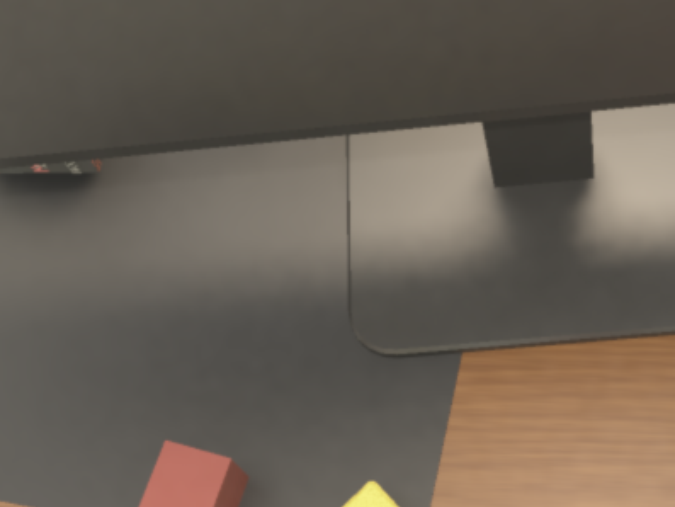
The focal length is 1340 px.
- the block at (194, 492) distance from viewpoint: 26 in
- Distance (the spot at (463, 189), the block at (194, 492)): 8 in
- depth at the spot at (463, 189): 29 in
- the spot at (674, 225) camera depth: 28 in
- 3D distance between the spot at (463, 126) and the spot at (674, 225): 5 in
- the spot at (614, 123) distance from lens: 29 in
